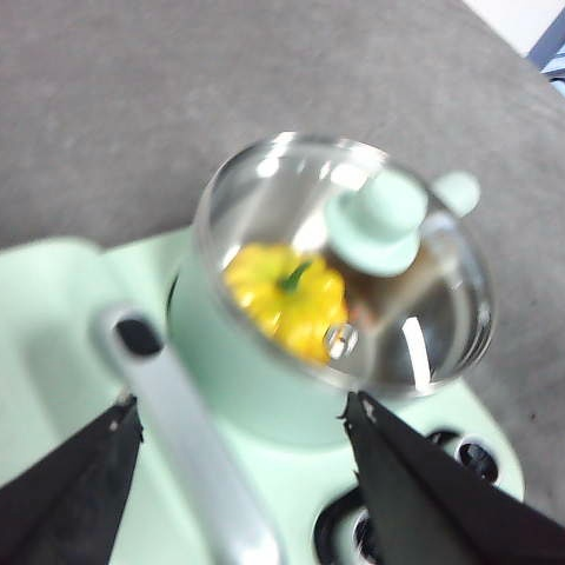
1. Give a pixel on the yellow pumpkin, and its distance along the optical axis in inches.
286,296, 11 in
